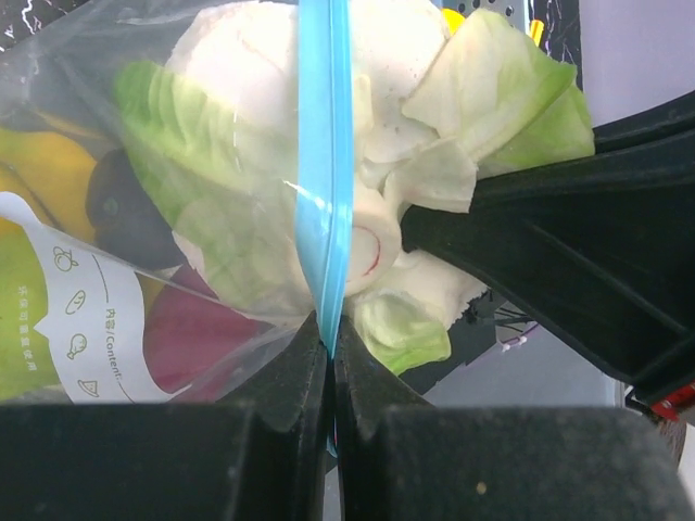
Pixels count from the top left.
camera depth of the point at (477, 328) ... 56 cm
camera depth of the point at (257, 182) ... 12 cm
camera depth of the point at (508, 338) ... 61 cm
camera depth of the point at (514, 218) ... 13 cm
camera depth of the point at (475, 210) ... 13 cm
